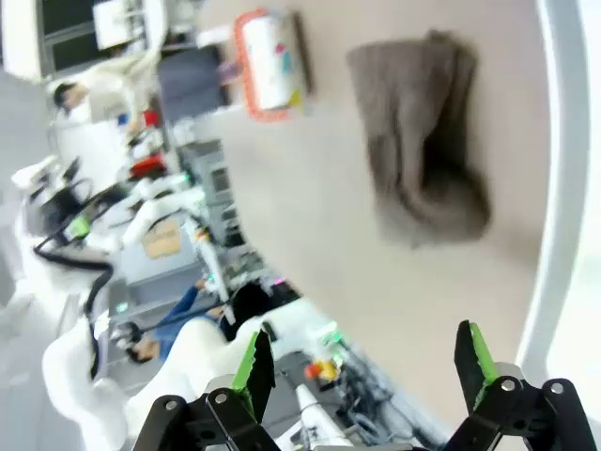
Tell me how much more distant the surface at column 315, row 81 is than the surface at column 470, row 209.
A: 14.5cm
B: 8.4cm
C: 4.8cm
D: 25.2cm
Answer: A
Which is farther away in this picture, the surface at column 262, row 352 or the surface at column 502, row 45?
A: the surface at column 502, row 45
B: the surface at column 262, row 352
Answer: A
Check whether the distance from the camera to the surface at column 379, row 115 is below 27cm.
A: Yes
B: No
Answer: A
